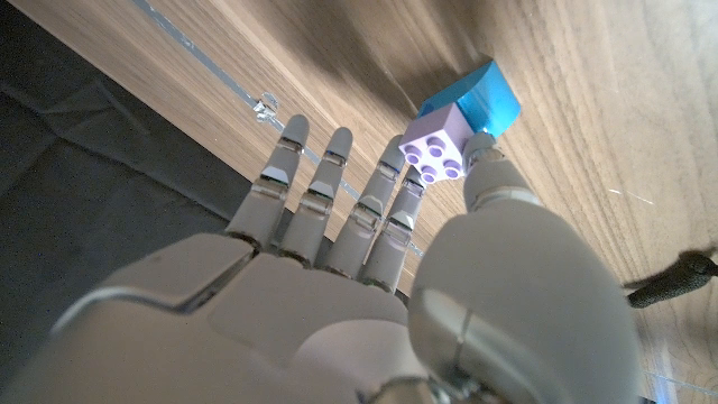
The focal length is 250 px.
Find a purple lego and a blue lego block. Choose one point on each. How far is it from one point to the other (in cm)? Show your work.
Purple lego: at (438, 135), depth ≈ 11.3 cm
Blue lego block: at (482, 95), depth ≈ 11.9 cm
Difference across the image ≈ 3.0 cm
Depth difference = 11.9 - 11.3 = 0.6 cm
Distance = √(difference across the image² + depth difference²) = √(3.0² + 0.6²) = 3.1 cm
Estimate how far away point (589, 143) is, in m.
0.139
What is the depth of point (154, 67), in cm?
29.1
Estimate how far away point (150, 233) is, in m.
0.413
